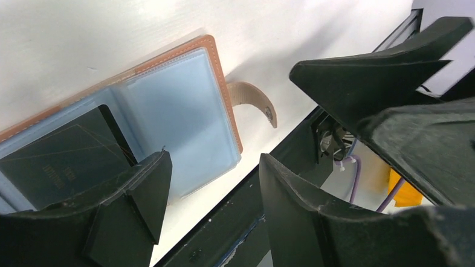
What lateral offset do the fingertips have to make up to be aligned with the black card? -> The lateral shift required before the jaws line up with the black card is 0.069 m to the left.
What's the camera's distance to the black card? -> In this image, the depth of the black card is roughly 0.136 m.
